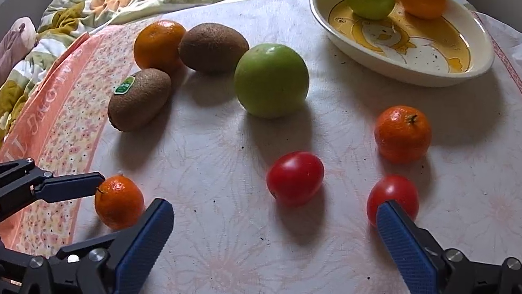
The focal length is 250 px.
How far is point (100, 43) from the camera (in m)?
0.30
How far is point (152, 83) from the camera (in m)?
0.18
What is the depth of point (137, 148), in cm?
18.2
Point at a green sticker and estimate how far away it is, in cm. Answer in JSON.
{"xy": [128, 82], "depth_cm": 17.3}
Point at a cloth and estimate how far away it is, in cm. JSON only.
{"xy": [254, 289], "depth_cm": 11.9}
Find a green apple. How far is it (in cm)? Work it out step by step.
Position in the image: (272, 76)
Edge pixels: (234, 80), (309, 80)
Size in the image = 309 - 234 = 75 px
True size ~ 5.0 cm
Distance = focal length * true size / size in the image = 250 * 5.0 / 75 = 16.7 cm
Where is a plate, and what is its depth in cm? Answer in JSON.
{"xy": [450, 49], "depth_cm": 20.0}
